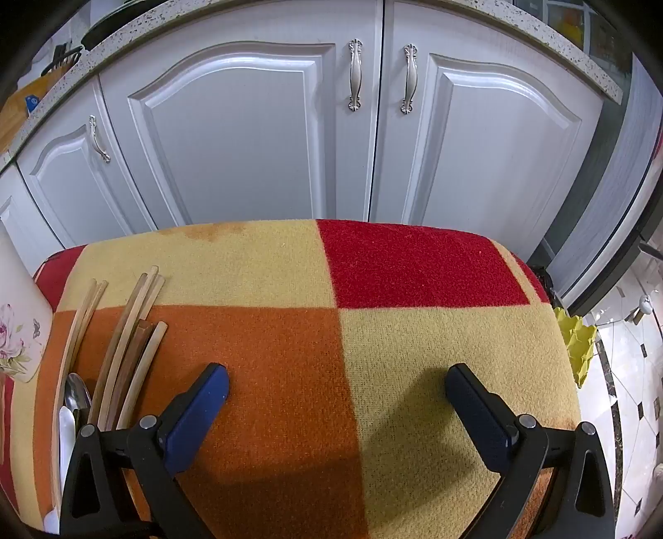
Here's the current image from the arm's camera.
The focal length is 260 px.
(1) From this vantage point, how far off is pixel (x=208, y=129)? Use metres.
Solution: approx. 0.290 metres
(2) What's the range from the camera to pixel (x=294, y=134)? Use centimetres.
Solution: approx. 31.5 centimetres
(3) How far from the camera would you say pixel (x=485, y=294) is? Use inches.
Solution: approx. 5.3 inches
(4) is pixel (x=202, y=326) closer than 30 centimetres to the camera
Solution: yes
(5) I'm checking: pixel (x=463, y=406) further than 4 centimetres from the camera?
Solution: yes
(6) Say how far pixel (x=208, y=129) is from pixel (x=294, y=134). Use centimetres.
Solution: approx. 13.6 centimetres
